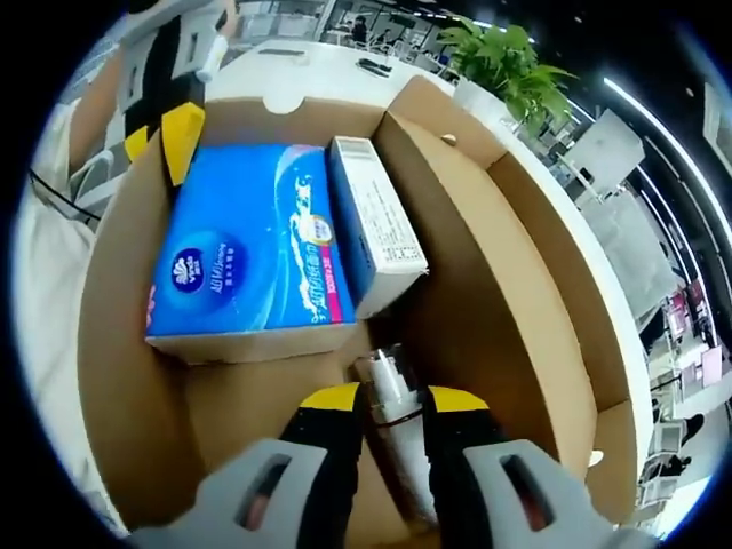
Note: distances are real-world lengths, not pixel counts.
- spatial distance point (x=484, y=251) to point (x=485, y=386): 0.061 m
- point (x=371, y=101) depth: 0.389 m
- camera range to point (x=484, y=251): 0.098 m
